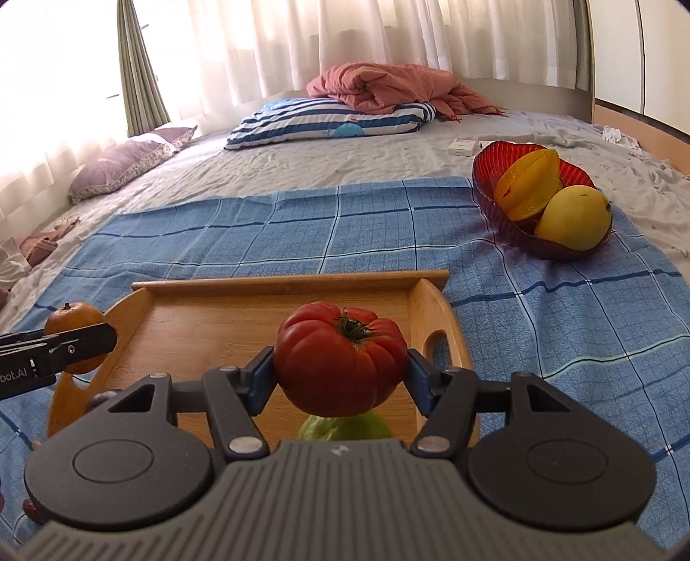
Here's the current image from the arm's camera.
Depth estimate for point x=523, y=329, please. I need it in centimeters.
Roughly 24.2 centimeters

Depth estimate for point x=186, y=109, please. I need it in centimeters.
Roughly 138.9 centimeters

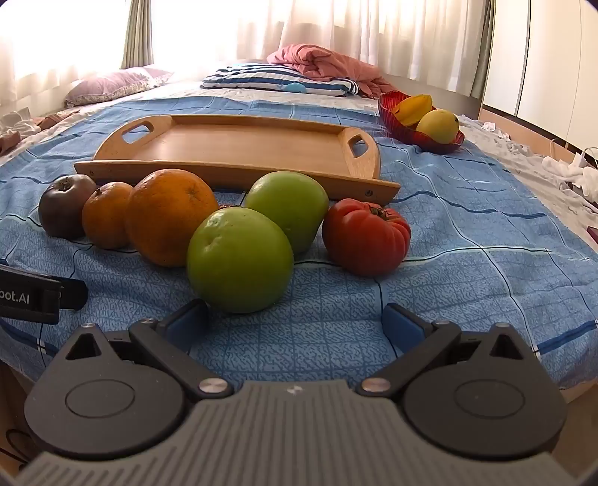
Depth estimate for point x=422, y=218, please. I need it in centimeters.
Roughly 24.1 centimeters

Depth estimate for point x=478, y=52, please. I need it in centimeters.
Roughly 124.1 centimeters

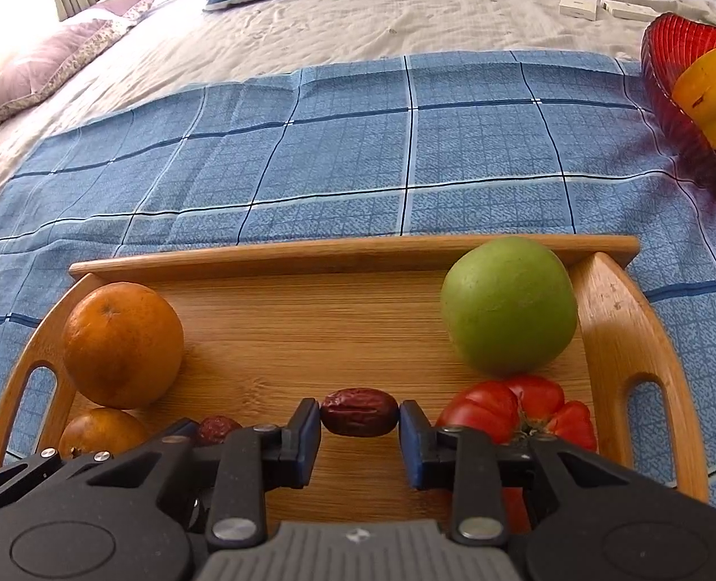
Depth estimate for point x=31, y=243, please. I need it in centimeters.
Roughly 32.8 centimeters

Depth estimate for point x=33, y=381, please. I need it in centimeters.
Roughly 22.3 centimeters

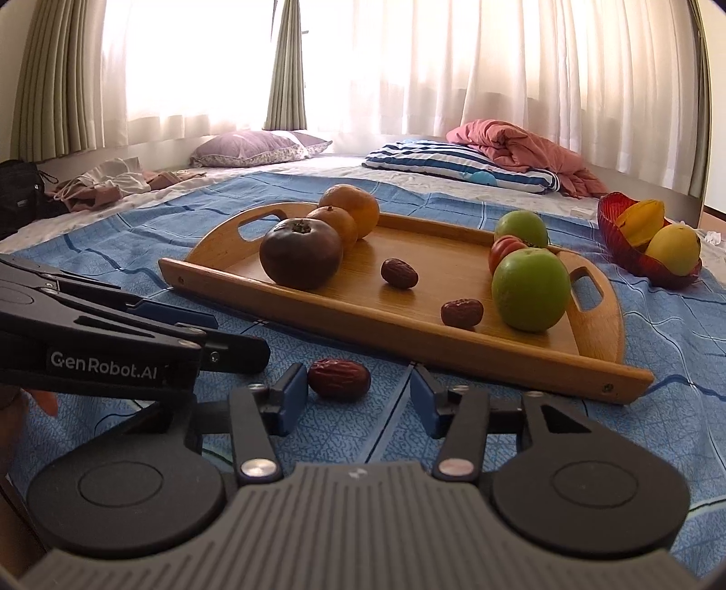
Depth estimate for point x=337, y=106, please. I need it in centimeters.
Roughly 163.3 centimeters

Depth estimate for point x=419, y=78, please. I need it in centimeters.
Roughly 144.2 centimeters

